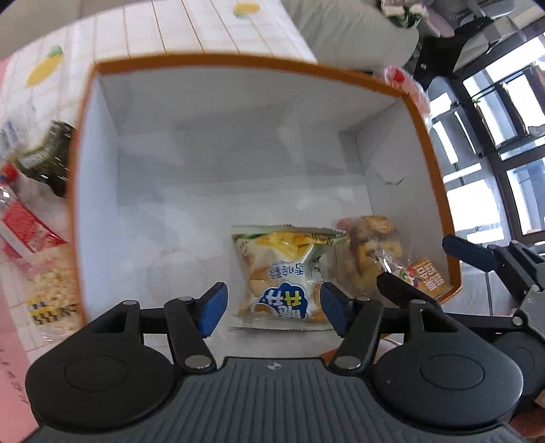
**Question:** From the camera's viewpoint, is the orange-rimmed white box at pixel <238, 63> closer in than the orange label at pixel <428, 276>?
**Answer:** yes

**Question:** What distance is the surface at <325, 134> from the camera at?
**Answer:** 29 centimeters

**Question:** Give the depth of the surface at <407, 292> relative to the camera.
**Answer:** 13 centimeters

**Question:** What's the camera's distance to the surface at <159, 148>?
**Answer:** 22 centimeters

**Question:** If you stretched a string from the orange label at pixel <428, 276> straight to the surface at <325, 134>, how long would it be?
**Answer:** 20 centimeters

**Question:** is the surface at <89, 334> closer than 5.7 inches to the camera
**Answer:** yes

